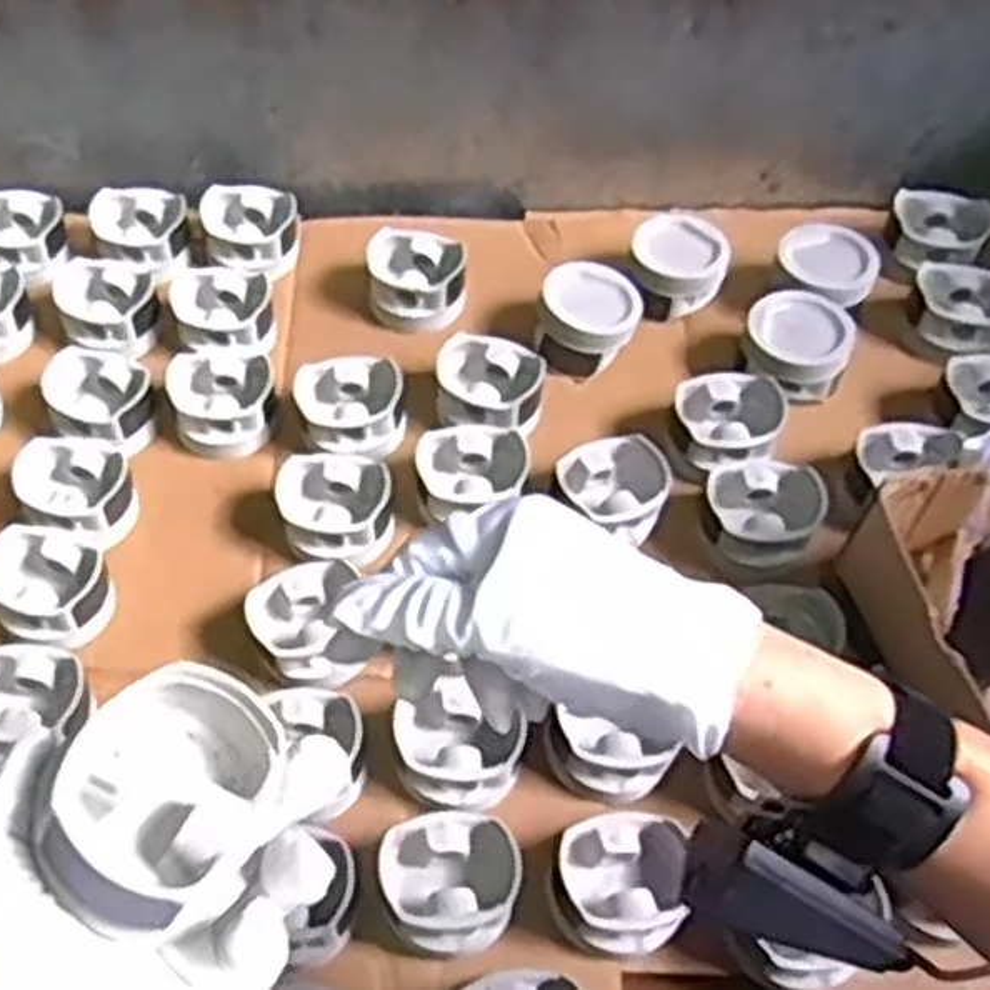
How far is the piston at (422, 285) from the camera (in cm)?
95.3
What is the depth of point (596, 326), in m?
0.89
